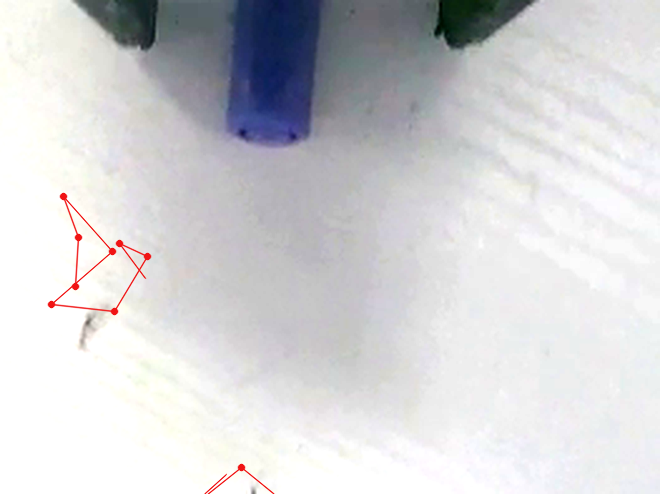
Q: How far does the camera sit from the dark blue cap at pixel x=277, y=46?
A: 0.143 meters.
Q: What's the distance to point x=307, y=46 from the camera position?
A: 0.145 meters.
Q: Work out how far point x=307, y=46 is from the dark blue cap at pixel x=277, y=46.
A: 0.005 meters.
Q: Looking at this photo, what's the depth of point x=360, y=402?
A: 0.141 meters.
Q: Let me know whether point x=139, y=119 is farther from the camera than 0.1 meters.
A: Yes.
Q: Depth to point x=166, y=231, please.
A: 0.143 meters.
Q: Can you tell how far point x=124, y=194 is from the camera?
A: 0.143 meters.
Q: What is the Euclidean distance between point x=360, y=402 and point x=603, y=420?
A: 0.034 meters.
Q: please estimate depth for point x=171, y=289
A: 0.141 meters.
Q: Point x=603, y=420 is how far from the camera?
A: 0.143 meters.
